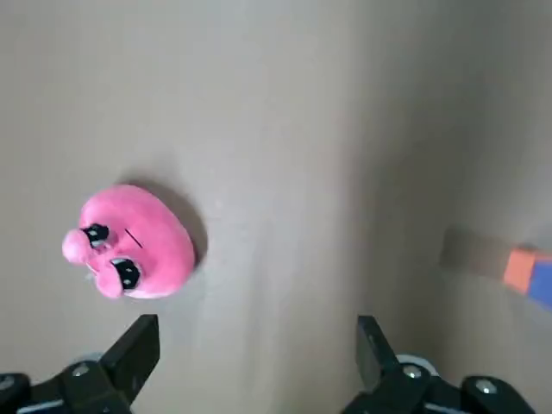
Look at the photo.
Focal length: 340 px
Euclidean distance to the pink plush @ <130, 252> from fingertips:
36 centimeters
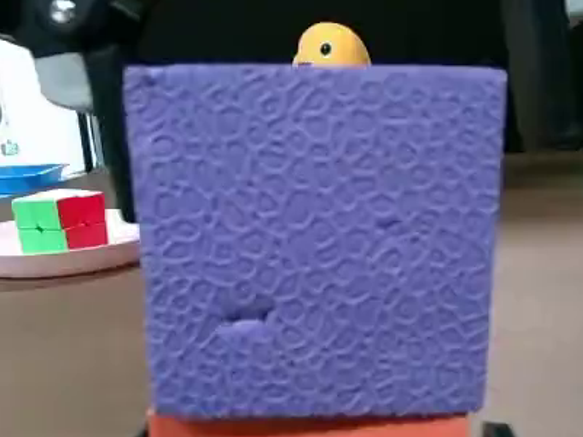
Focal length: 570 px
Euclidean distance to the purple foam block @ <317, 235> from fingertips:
8 centimeters
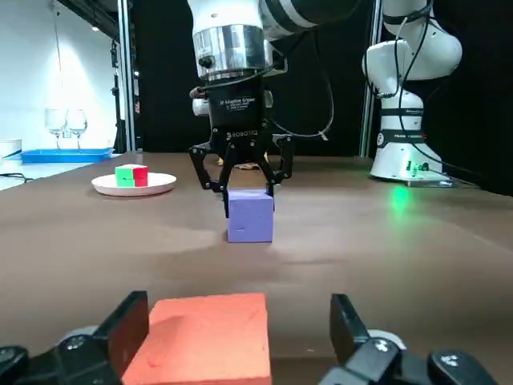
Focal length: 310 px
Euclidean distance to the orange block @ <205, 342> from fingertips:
3 centimeters
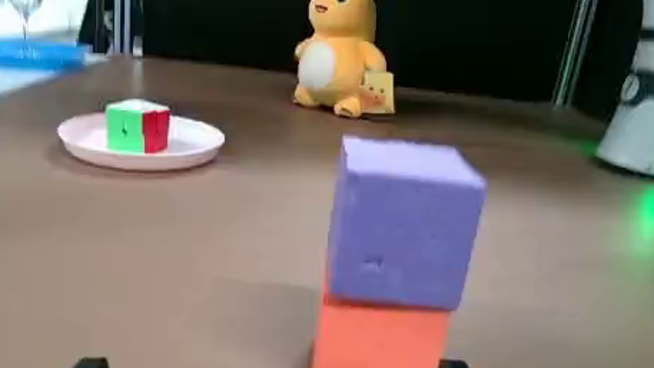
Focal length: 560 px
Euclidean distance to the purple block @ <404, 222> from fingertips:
10 centimeters
